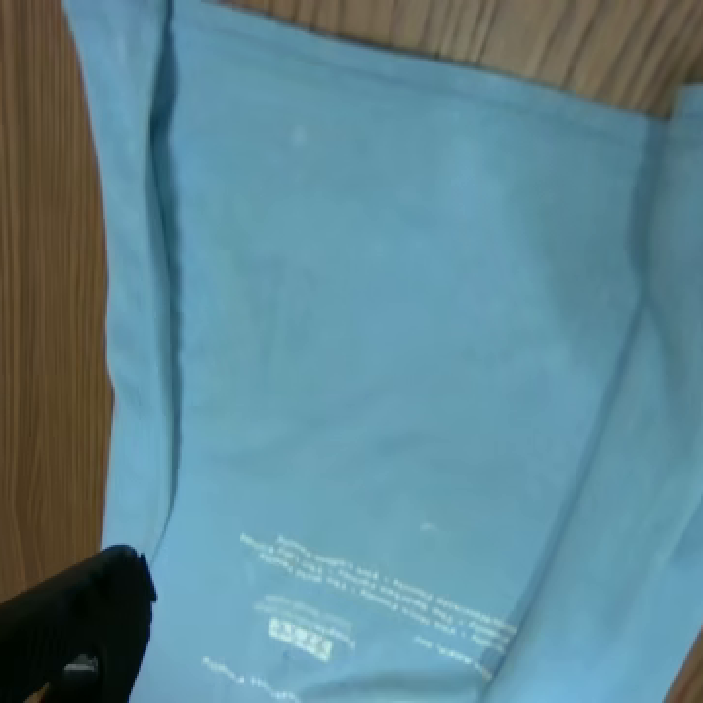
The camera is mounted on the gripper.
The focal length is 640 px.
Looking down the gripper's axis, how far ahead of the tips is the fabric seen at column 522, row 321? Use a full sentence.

The forward distance from the fingertips along the gripper's axis to the fabric seen at column 522, row 321 is 16.1 cm.

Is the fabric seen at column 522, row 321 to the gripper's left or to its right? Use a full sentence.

Relative to the gripper, the fabric seen at column 522, row 321 is on the right.

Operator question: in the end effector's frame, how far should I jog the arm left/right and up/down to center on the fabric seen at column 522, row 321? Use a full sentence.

To center the fabric seen at column 522, row 321 on the tool axis, the gripper moves 2.9 cm right and 2.3 cm down.

